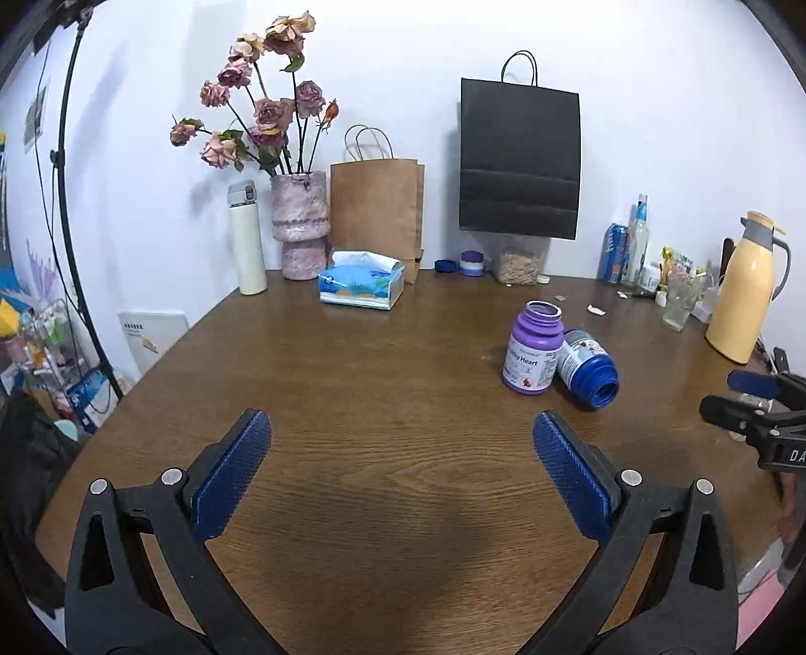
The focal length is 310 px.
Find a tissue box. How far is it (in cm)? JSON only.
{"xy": [361, 285], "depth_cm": 51.6}
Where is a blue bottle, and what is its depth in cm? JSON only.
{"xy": [588, 366], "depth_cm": 29.4}
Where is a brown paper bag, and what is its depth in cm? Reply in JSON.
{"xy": [376, 212], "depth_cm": 62.6}
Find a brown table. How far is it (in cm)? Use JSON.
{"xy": [353, 383], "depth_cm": 35.7}
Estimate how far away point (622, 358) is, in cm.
39.5
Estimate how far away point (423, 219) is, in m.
0.70
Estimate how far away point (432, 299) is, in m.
0.58
